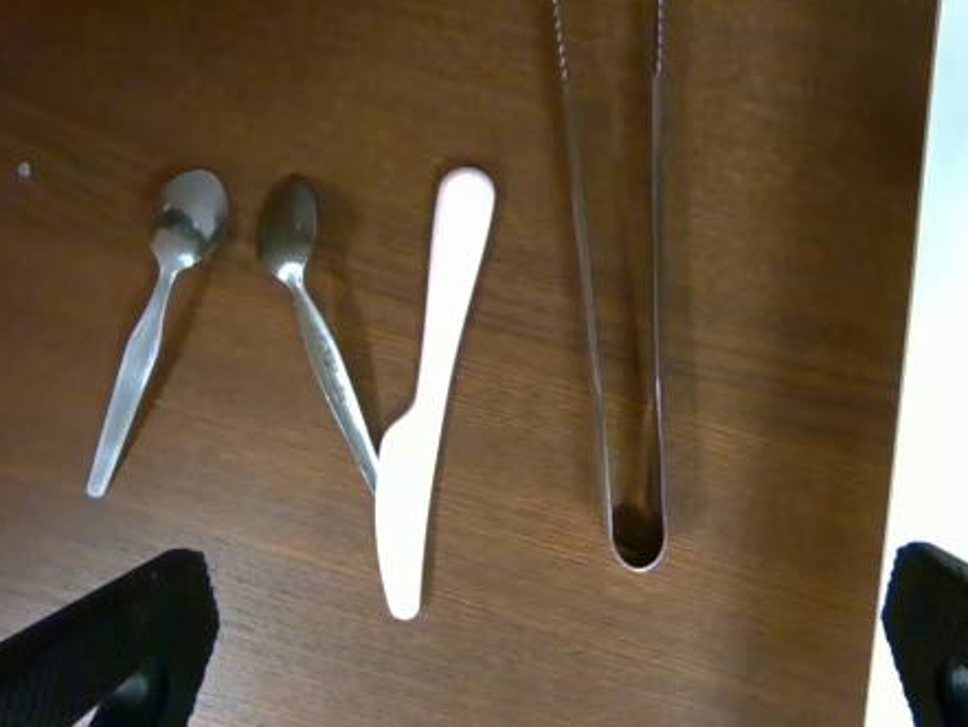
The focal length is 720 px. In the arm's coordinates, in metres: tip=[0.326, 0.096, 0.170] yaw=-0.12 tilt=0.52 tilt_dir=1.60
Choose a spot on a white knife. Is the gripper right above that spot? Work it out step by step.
White knife: pixel (409, 444)
Where the gripper would land: (592, 449)
Gap right in the picture: about -0.072 m
Gap up in the picture: about 0.000 m
Picture right, in the arm's axes = (cos(yaw), sin(yaw)) = (cos(-0.12), sin(-0.12)) = (0.993, -0.120)
Picture up, in the arm's axes = (-sin(yaw), cos(yaw)) = (0.120, 0.993)
Move = gap right * picture right + gap up * picture up = -0.072 * (0.993, -0.120) + 0.000 * (0.120, 0.993) = (-0.071, 0.009) m
New position = tip + move = (0.326, 0.096) + (-0.071, 0.009) = (0.255, 0.105) m
Distance to move = sqrt((-0.071)^2 + 0.009^2) = 0.072 m
Lined up (within 0.02 m)? 0.072 >= 0.02, so no
